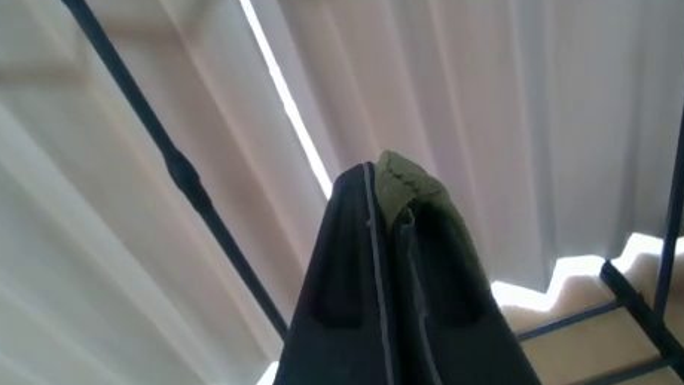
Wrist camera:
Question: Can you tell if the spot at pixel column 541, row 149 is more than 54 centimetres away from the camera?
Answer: Yes.

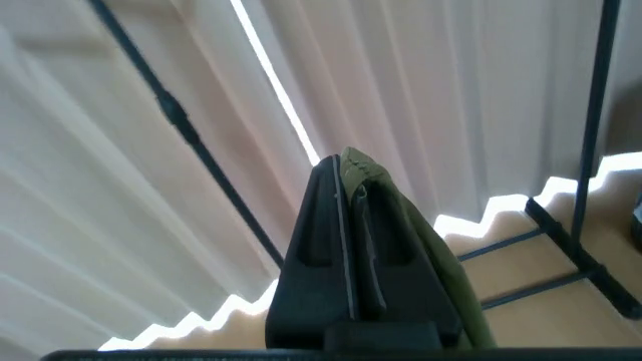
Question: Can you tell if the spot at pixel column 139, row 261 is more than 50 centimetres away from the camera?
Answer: Yes.

